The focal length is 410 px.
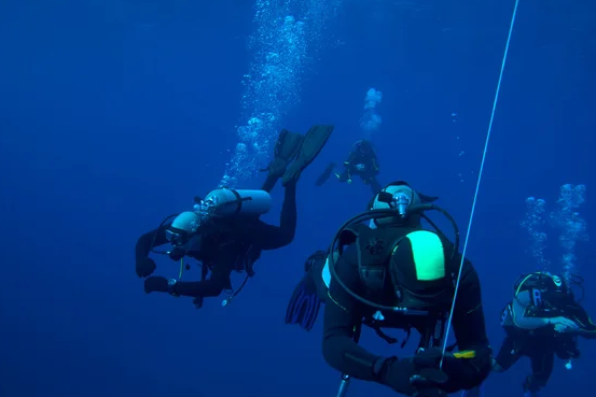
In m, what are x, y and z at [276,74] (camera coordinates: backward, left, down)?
(-39.74, 2.11, -12.10)

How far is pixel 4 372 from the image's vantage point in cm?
1709

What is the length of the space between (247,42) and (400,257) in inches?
1648

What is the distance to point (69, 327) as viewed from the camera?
2130 cm

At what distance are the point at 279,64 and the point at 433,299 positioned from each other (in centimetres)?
3818

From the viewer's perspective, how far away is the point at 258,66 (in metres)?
48.6

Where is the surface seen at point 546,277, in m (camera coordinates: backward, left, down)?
(-6.42, -3.90, 1.23)

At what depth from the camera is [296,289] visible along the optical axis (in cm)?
560

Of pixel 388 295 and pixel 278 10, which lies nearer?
pixel 388 295

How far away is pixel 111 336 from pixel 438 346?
2278 centimetres

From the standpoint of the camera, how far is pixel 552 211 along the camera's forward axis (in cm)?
6295

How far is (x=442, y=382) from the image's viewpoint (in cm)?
182

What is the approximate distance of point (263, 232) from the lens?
20.4 feet

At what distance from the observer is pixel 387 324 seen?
2561 millimetres

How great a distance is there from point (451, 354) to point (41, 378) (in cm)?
2064

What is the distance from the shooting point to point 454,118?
172ft

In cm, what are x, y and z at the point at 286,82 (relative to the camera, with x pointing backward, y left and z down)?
(-4486, 132, -1283)

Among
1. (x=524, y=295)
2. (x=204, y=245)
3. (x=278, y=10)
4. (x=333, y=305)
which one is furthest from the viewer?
(x=278, y=10)

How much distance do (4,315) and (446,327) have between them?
2502 centimetres

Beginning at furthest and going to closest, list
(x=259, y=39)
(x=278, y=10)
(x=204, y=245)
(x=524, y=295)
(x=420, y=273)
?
(x=259, y=39) > (x=278, y=10) > (x=524, y=295) > (x=204, y=245) > (x=420, y=273)

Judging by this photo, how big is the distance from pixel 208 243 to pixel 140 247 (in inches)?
44.1

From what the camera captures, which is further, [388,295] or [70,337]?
[70,337]

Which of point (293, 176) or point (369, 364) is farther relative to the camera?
point (293, 176)
